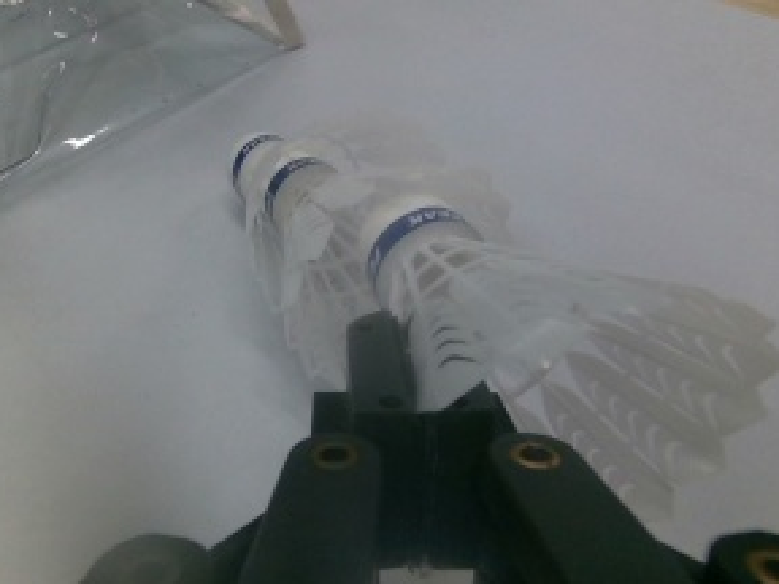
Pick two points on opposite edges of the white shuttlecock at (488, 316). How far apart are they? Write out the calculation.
Actual span ≈ 14.0 cm
Endpoints: (249, 213), (744, 426)
Span in pixels = √((744 − 249)² + (426 − 213)²) = 539 px
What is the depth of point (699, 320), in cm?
12.8
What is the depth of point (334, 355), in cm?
14.4
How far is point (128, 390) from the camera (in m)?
0.170
